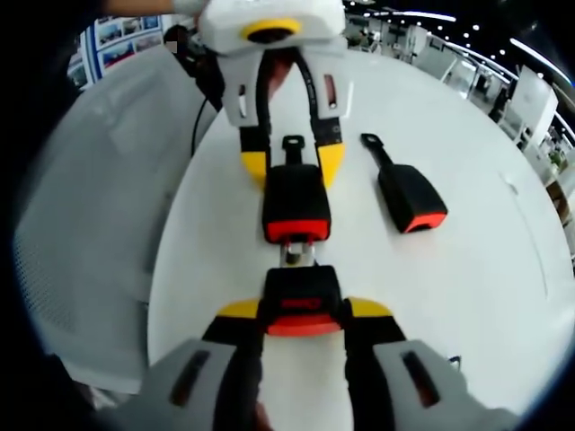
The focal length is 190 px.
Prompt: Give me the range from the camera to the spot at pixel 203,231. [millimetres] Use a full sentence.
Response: Along the camera's viewing axis, the spot at pixel 203,231 is 160 mm out.

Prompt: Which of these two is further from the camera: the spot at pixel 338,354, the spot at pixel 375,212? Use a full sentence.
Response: Checking the spot at pixel 338,354 against the spot at pixel 375,212, the farther from the camera turns out to be the spot at pixel 375,212.

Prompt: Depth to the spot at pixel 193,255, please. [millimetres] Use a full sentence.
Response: Relative to the camera, the spot at pixel 193,255 sits at a depth of 147 mm.

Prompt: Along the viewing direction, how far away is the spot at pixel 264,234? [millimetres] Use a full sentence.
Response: In this image, the depth of the spot at pixel 264,234 is roughly 143 mm.

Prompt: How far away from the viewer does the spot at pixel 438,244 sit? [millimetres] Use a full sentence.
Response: In camera coordinates, the spot at pixel 438,244 has a depth of 145 mm.

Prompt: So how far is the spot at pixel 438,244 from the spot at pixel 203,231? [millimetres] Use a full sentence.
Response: As the crow flies, the spot at pixel 438,244 to the spot at pixel 203,231 is 225 mm.

